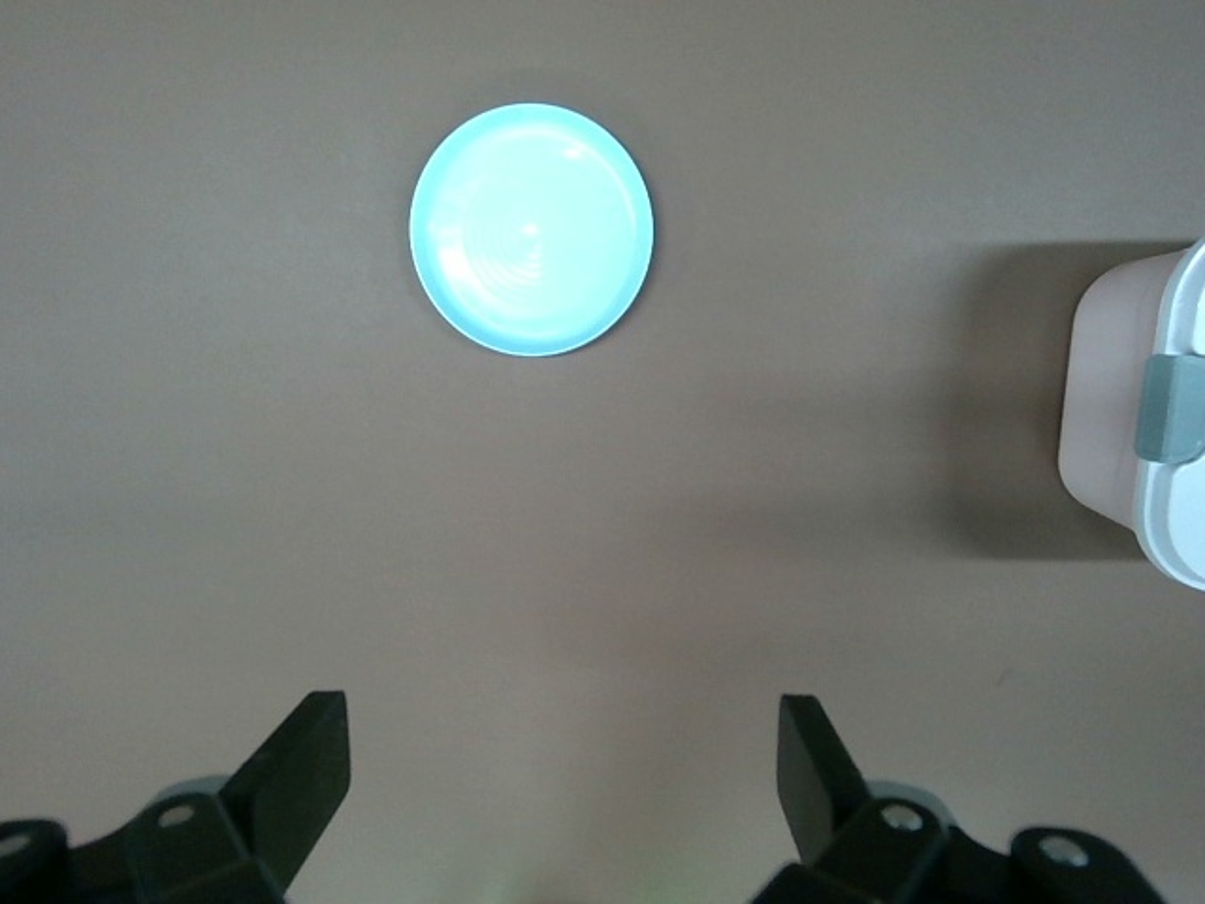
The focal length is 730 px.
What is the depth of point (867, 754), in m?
0.65
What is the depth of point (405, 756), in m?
0.66
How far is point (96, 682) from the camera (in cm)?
64.6
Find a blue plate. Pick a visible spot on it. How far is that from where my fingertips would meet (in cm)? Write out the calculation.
Where the fingertips would meet: at (562, 736), depth ≈ 16.4 cm
Blue plate: at (530, 211), depth ≈ 56.1 cm
Ahead = object depth − fingertip depth = 56.1 − 16.4 = 39.7 cm
Right of the fingertips ≈ -5.0 cm
Down from the fingertips ≈ -25.3 cm
Total distance = √(ahead² + right² + down²) = √(39.7² + (-5.0)² + (-25.3)²) = 47.3 cm
